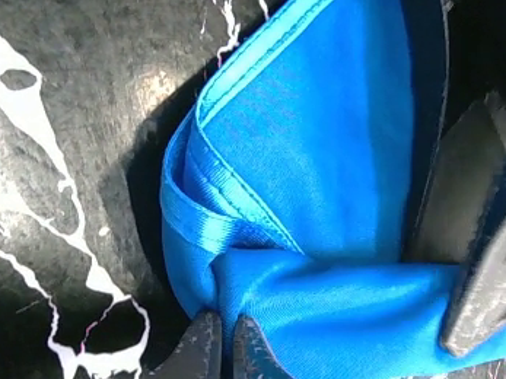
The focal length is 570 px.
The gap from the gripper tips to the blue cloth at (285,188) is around 4.3 centimetres.
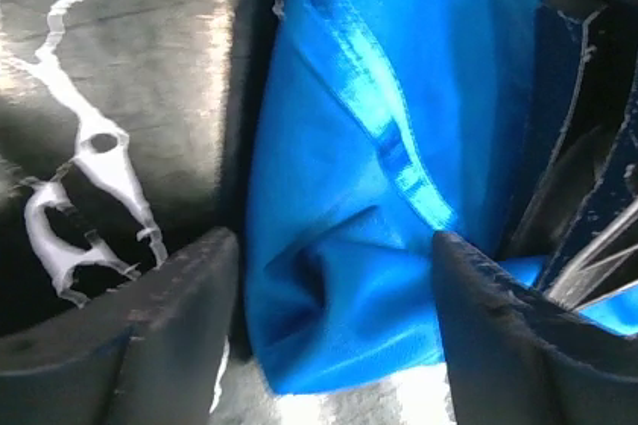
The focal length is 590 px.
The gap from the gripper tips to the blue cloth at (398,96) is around 4.1 centimetres.
